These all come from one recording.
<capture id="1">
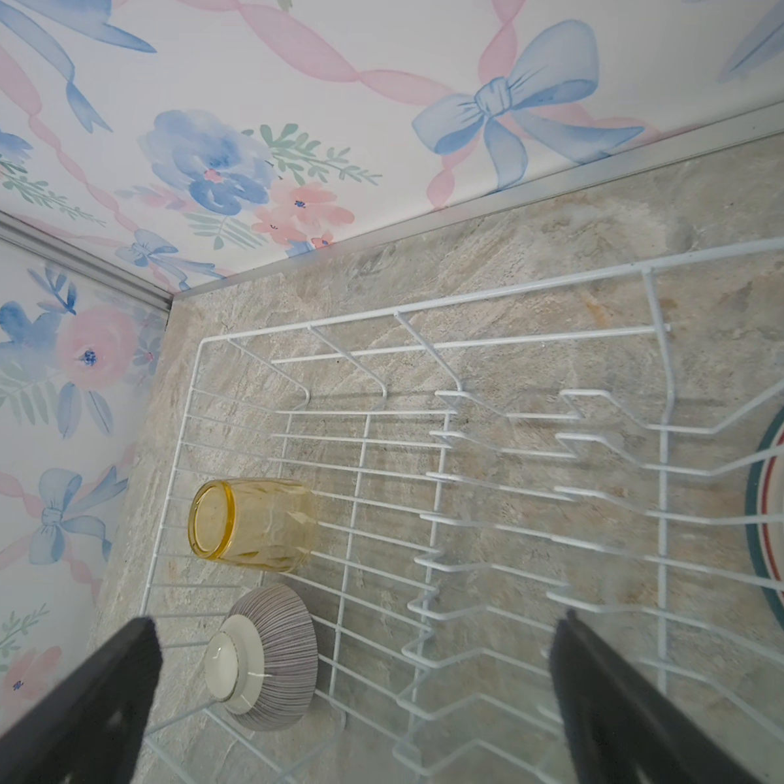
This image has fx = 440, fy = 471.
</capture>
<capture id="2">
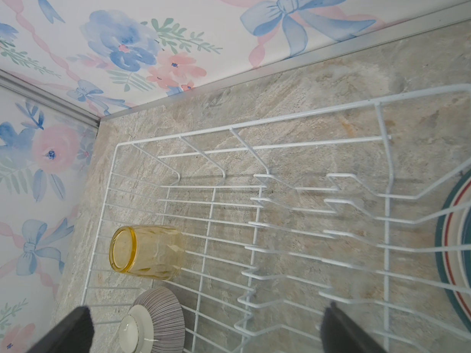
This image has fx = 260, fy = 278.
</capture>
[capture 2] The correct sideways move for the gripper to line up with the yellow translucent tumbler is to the left.
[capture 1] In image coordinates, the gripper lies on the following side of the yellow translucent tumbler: right.
